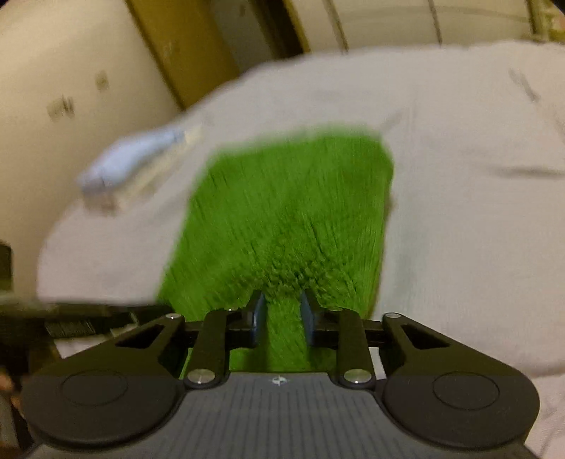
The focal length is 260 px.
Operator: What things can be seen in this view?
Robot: Green fabric, a pale bed-like surface, a black gripper, a blue and white item
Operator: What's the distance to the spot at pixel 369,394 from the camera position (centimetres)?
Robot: 5.1 centimetres
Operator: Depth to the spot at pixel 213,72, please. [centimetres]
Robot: 174.3 centimetres
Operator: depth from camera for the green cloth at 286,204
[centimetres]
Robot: 21.5 centimetres
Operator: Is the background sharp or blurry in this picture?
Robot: The background is blurry, with its edges looking soft.
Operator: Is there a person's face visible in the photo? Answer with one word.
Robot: No
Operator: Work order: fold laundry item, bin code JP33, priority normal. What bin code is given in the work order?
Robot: JP33
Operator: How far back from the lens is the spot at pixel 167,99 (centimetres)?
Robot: 156.8 centimetres
